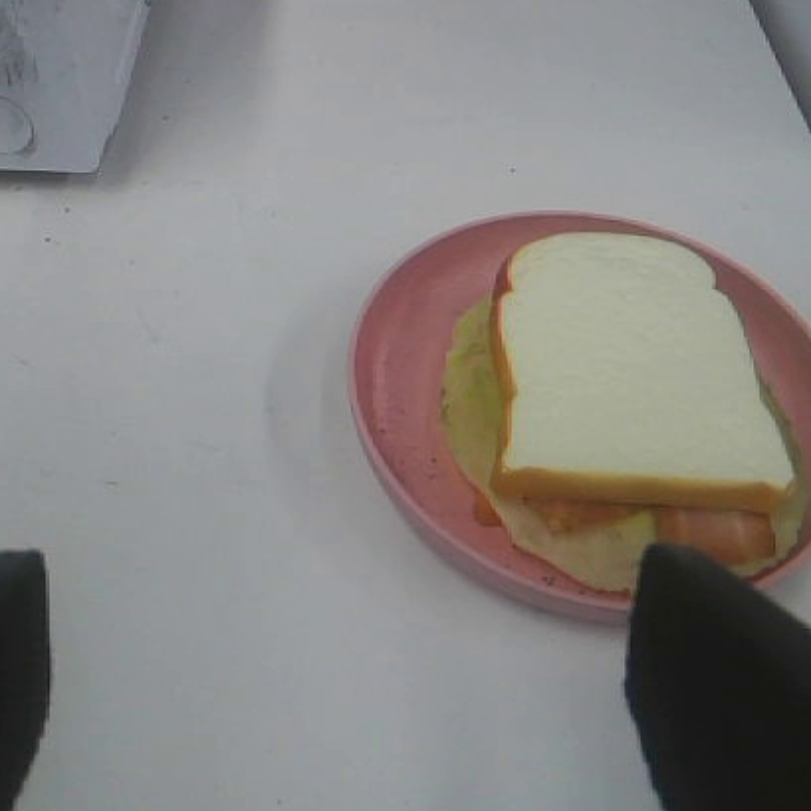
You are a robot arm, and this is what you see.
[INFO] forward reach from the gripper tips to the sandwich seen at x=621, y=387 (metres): 0.254
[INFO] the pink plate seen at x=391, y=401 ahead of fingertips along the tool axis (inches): 11.5
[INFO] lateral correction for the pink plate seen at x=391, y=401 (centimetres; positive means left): -2.8
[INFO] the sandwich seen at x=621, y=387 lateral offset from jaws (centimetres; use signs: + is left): -11.5
